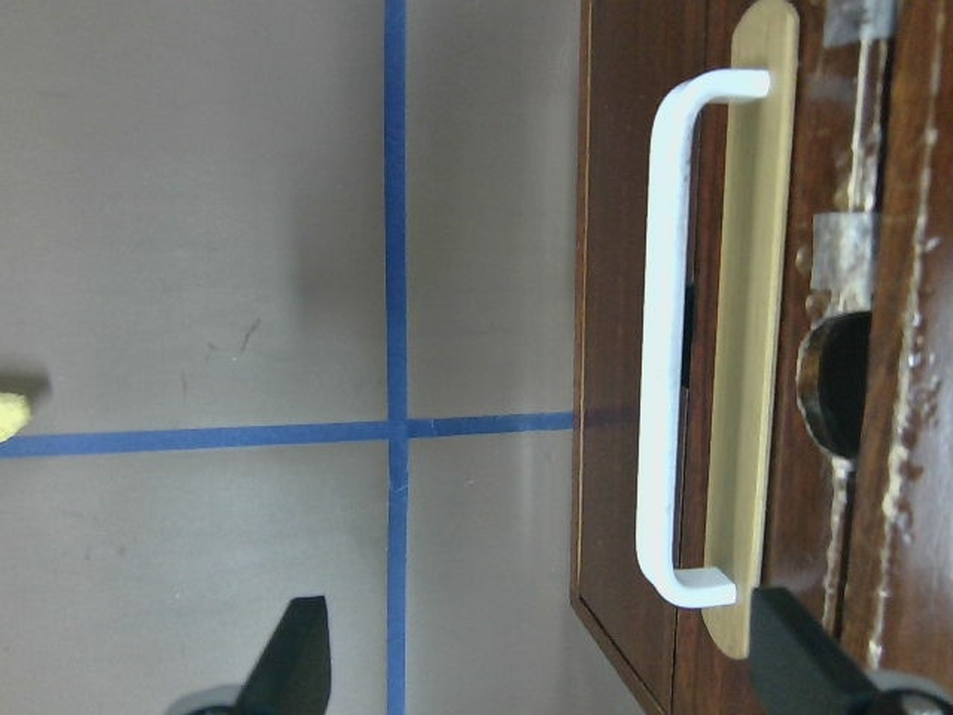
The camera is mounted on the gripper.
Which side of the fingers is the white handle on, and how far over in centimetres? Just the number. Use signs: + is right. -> 5.2
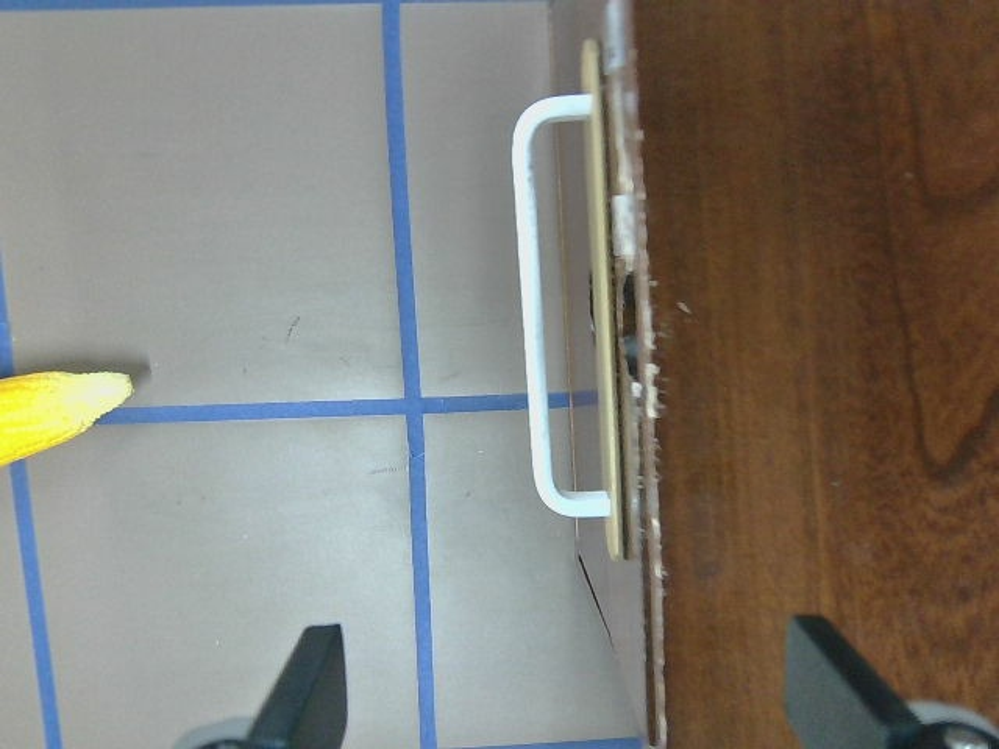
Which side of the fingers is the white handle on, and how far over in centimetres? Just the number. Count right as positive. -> 1.3
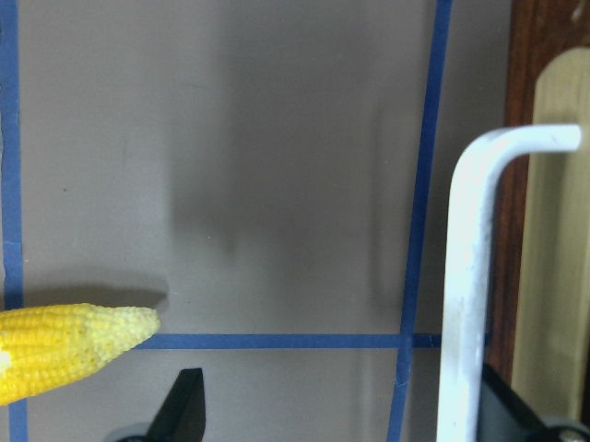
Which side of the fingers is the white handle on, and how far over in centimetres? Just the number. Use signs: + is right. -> 5.8
